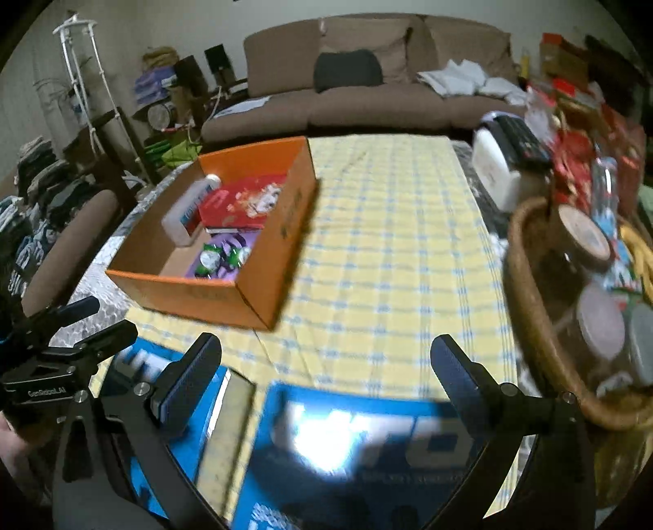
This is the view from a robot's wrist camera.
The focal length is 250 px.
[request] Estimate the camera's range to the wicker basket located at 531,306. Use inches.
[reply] Looking through the camera, the wicker basket located at 531,306 is about 6.9 inches away.
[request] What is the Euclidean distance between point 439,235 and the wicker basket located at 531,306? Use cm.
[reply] The segment joining point 439,235 and the wicker basket located at 531,306 has a length of 18.0 centimeters.
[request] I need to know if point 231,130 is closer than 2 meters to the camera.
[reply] Yes
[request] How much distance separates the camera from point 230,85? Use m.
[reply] The z-distance from the camera to point 230,85 is 1.331 meters.
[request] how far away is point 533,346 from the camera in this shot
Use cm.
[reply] Point 533,346 lies at roughly 17.5 centimeters from the camera.
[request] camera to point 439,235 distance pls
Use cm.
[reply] The distance from the camera to point 439,235 is 33.2 centimeters.
